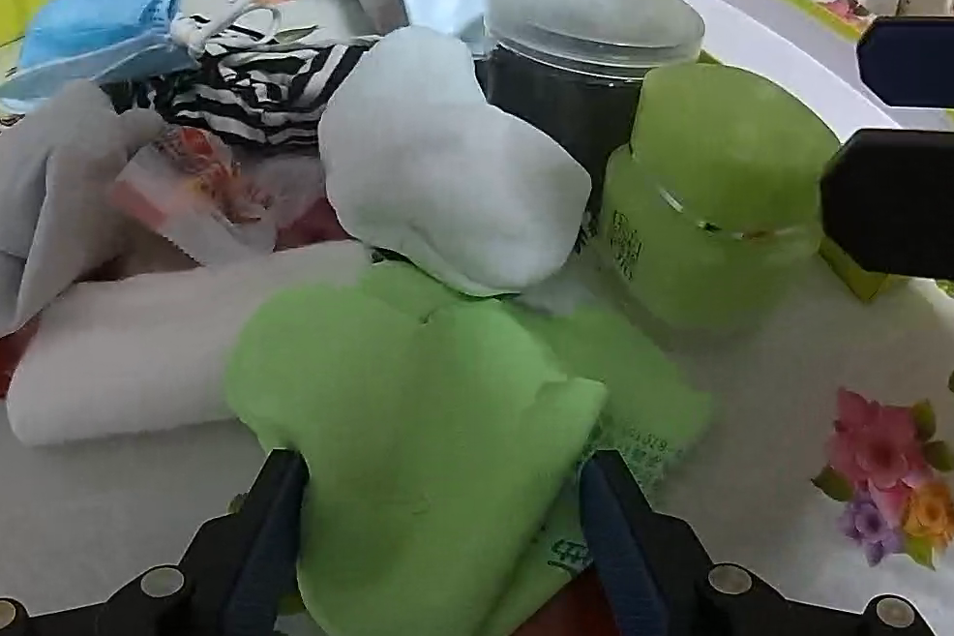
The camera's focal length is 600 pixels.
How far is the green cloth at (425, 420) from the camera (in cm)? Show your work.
Real size ≈ 8.4 cm
Endpoints: (298, 288), (574, 575)
Size in pixels = √((574 - 298)² + (575 - 288)²) = 398 px
Distance from the camera = focal length × real size / size in pixels = 600 × 8.4 / 398 = 12.7 cm
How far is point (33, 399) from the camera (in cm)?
11.9
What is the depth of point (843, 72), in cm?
26.7
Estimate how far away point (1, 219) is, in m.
0.118
